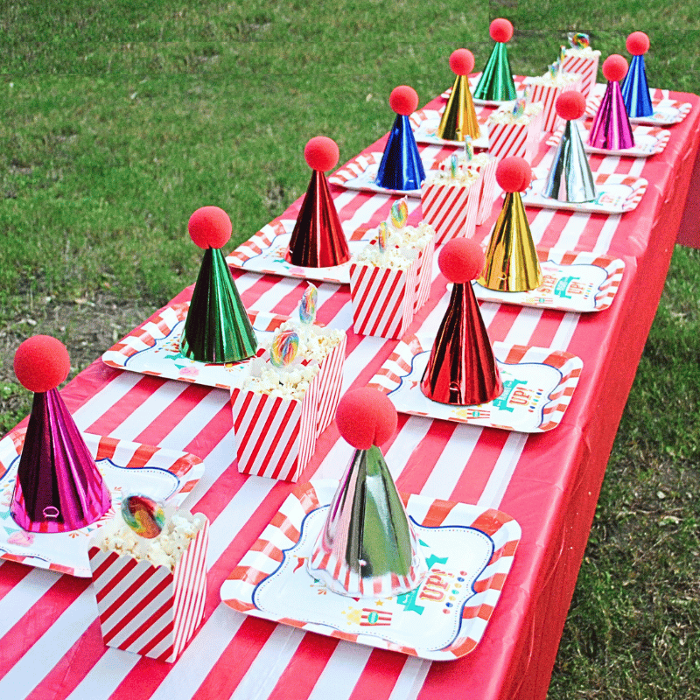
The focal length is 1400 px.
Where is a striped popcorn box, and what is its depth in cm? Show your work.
Location: (150, 595)
Opposite edges: (108, 644), (207, 520)
Span in the image = √((207 − 108)² + (644 − 520)²) = 159 px
True span ≈ 12.7 cm
Distance from the camera = focal length × true span / span in the image = 1400 × 12.7 / 159 = 111.8 cm
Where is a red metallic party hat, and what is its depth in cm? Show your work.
Location: (461, 356)
Opposite edges: (456, 239), (461, 405)
Span in the image = √((461 − 456)² + (405 − 239)²) = 166 px
True span ≈ 17.1 cm
Distance from the camera = focal length × true span / span in the image = 1400 × 17.1 / 166 = 144.2 cm
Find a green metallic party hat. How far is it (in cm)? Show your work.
Location: (217, 316)
Opposite edges: (212, 248), (220, 363)
Span in the image = √((220 − 212)² + (363 − 248)²) = 115 px
True span ≈ 12.5 cm
Distance from the camera = focal length × true span / span in the image = 1400 × 12.5 / 115 = 152.2 cm
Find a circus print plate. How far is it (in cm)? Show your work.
Location: (395, 619)
Opposite edges: (229, 577), (505, 577)
Span in the image = 505 − 229 = 276 px
True span ≈ 23.6 cm
Distance from the camera = focal length × true span / span in the image = 1400 × 23.6 / 276 = 119.7 cm
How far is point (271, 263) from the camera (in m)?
1.78
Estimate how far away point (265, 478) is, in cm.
134.1
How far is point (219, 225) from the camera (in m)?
1.45
